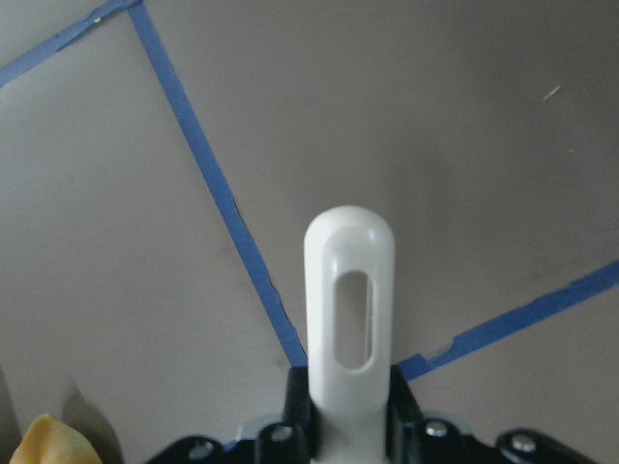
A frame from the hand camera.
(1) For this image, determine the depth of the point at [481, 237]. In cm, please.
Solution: 21.3 centimeters.
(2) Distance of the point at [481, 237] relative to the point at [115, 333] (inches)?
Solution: 7.6 inches.
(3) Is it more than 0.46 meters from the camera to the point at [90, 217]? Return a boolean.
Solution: False
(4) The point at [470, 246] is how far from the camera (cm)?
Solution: 21.4 centimeters.
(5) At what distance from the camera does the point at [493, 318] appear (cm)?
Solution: 21.1 centimeters.
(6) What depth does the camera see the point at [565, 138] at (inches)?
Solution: 8.2 inches.
